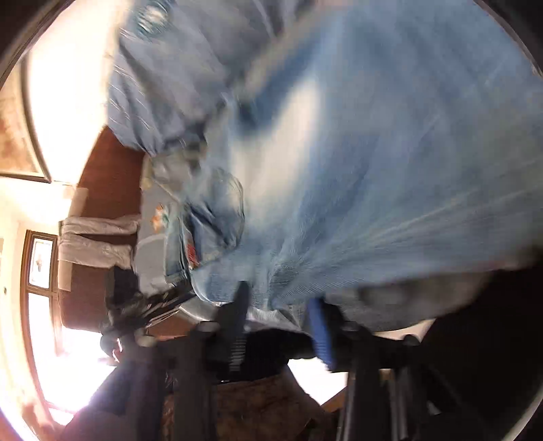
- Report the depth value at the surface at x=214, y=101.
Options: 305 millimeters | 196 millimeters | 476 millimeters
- 476 millimeters
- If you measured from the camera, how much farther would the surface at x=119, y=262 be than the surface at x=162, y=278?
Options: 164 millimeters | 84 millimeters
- 164 millimeters
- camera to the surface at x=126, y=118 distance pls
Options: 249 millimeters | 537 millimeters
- 537 millimeters
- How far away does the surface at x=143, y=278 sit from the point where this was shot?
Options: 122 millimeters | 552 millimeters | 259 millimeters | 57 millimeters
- 552 millimeters
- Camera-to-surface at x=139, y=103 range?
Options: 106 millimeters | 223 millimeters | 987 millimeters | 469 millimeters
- 469 millimeters
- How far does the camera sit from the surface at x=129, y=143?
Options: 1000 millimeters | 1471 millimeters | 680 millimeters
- 680 millimeters
